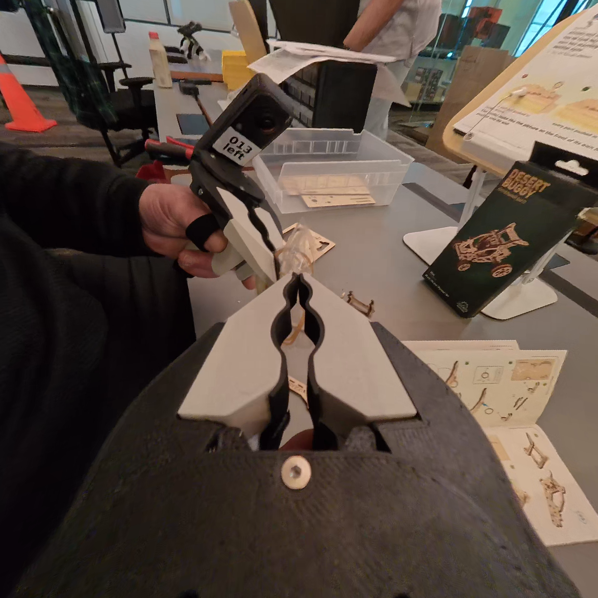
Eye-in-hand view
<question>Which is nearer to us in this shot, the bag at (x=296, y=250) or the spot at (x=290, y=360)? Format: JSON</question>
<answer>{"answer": "bag at (x=296, y=250)"}</answer>
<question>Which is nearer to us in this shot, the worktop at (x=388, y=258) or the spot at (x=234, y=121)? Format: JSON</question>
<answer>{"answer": "spot at (x=234, y=121)"}</answer>
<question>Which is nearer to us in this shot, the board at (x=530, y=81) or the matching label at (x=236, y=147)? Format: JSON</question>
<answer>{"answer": "matching label"}</answer>
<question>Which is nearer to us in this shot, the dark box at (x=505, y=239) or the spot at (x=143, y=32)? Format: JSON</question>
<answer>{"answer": "dark box at (x=505, y=239)"}</answer>
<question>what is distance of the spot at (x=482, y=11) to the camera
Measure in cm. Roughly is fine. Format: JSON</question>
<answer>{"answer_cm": 393}</answer>
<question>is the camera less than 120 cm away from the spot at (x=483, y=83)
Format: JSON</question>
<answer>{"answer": false}</answer>
